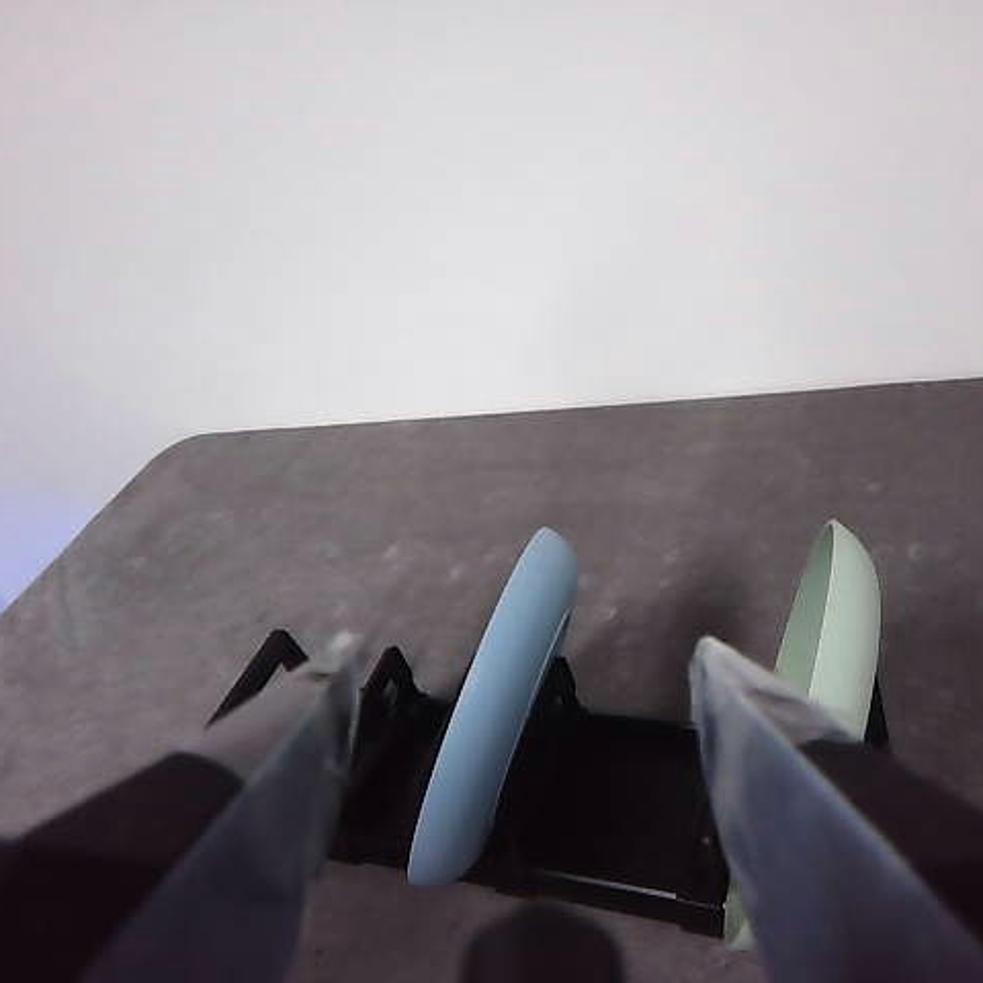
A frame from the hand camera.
Give an estimate of the overall length of the blue plate at (494, 697). [centimeters] Roughly is fine. Tell me briefly. Answer: Probably 18cm.
Which is nearer to the camera, would you say: the rack or the pale green plate at (830, 617)? Tell me briefly. Answer: The pale green plate is in front.
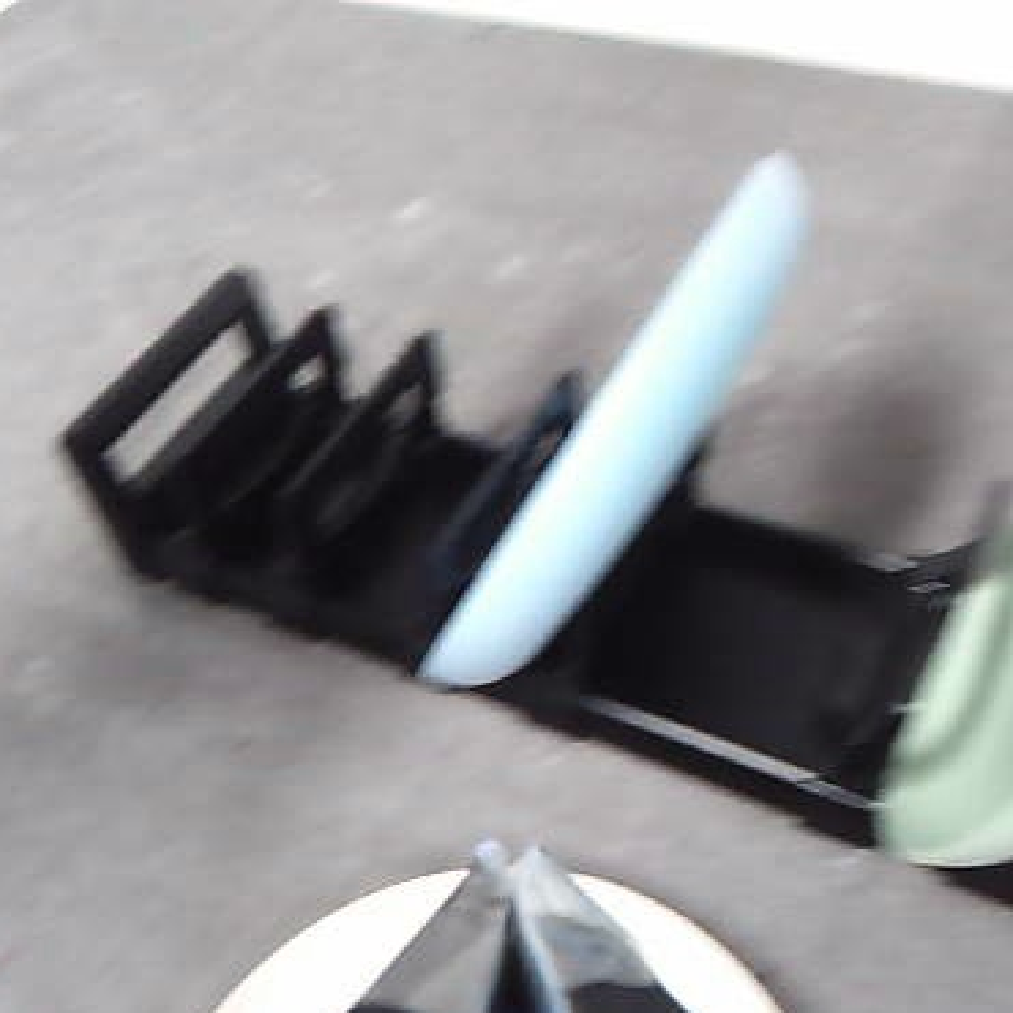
Which is nearer to the camera, would you say: the black plate rack or the blue plate? Tell me briefly. Answer: The blue plate is in front.
